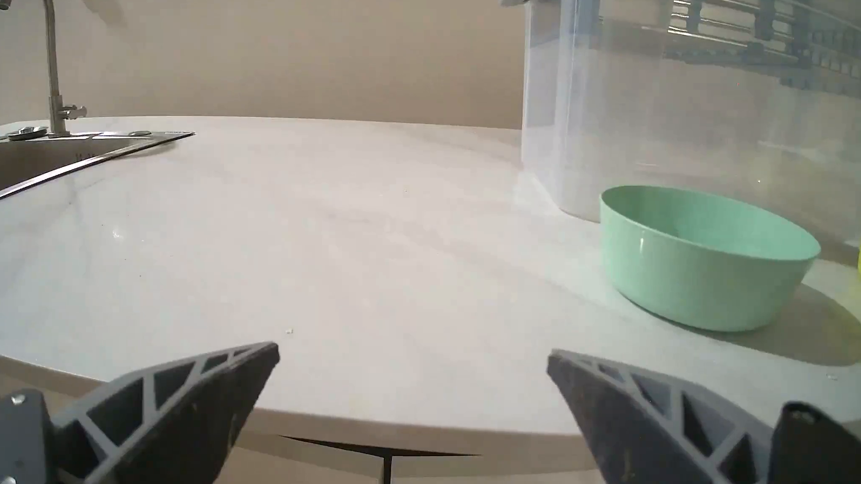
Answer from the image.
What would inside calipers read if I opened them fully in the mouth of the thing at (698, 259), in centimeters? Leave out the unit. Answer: 11
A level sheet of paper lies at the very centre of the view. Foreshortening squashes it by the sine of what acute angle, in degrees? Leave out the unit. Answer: 22
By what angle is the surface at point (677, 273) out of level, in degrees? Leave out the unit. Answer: 73
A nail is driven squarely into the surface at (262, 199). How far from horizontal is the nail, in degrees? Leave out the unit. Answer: 90
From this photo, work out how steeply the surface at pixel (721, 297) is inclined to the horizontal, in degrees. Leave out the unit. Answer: 74
